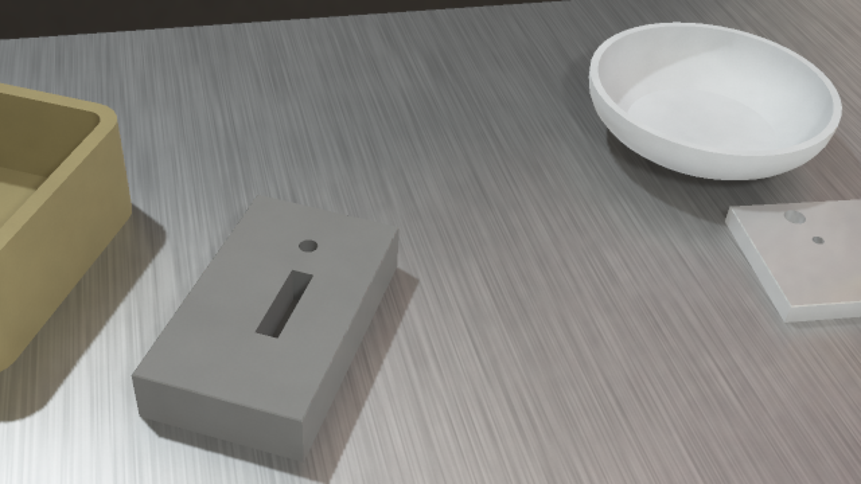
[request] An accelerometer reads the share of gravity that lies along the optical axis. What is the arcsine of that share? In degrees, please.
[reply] roughly 40 degrees
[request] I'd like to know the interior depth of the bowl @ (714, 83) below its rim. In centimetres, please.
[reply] roughly 2.9 cm
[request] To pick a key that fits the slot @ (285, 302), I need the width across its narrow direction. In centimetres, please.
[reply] roughly 1.0 cm
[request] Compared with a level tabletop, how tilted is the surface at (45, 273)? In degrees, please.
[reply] roughly 90 degrees
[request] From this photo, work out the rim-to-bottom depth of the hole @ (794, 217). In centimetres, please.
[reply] roughly 0.6 cm
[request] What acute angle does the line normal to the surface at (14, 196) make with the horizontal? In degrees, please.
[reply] roughly 90 degrees
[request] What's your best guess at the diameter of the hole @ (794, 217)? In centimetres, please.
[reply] roughly 1.0 cm
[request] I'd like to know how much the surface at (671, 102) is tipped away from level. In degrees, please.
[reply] roughly 0 degrees
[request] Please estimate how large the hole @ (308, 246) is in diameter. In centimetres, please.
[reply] roughly 0.8 cm
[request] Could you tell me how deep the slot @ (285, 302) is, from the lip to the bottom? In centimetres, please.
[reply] roughly 1.7 cm
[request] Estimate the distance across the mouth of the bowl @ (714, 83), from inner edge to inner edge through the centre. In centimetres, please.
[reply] roughly 12.2 cm
